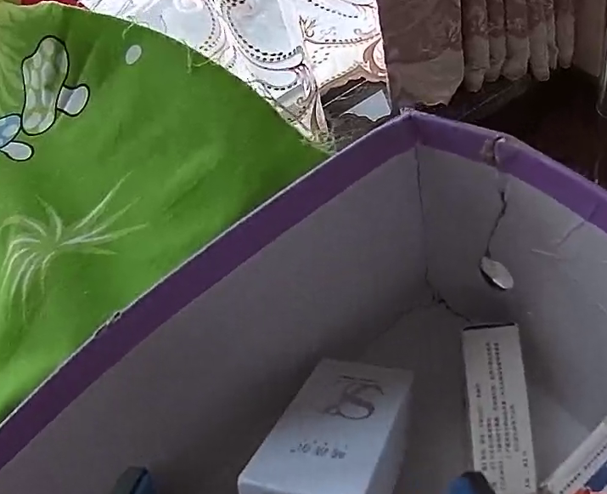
**How much is the distance from the spot at (323,266) to the spot at (461,298) in m? Format: JSON**
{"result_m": 0.082}

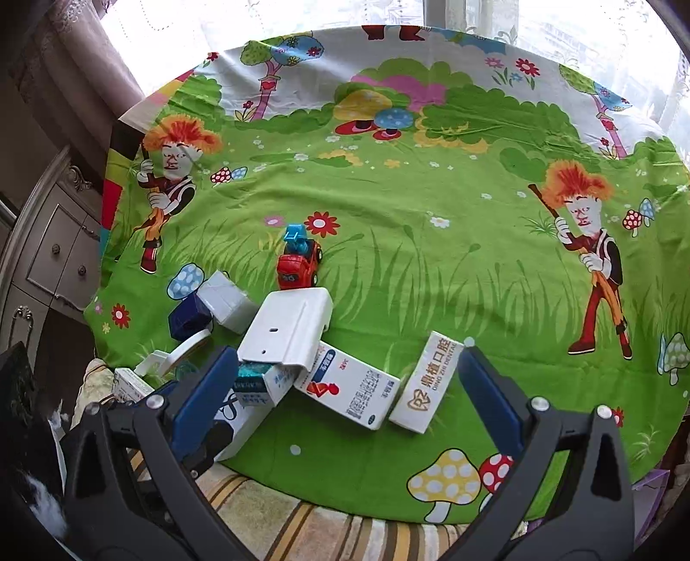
**How much is the distance from the spot at (277,176) to the spot at (156,368) in m? Format: JSON**
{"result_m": 0.281}

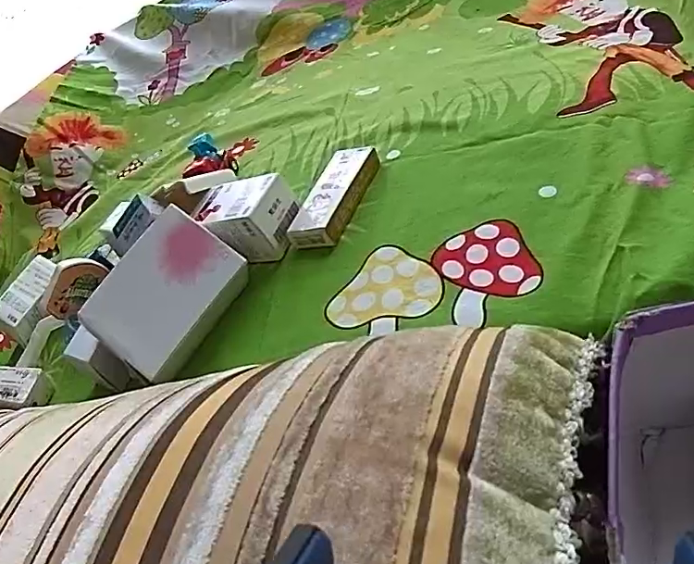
**How much is the distance from the spot at (436,12) to the spot at (114,33) in m? Format: JSON**
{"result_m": 0.489}

